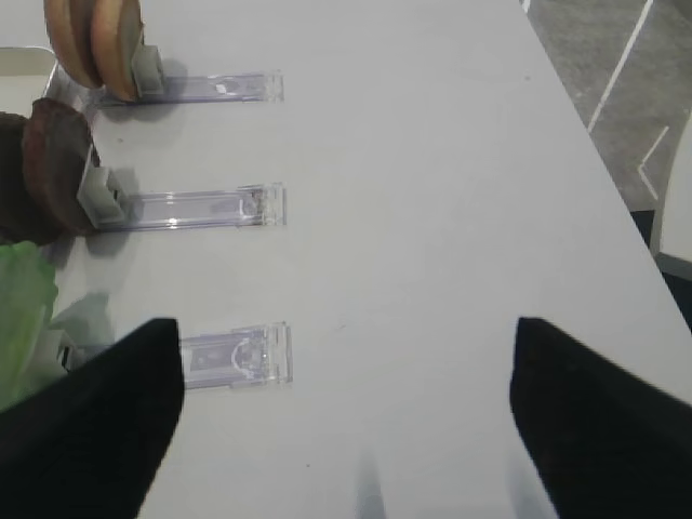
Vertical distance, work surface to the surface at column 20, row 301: 7.0 centimetres
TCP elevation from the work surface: 20.5 centimetres
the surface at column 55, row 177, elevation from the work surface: 7.1 centimetres
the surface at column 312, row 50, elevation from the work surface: 0.0 centimetres
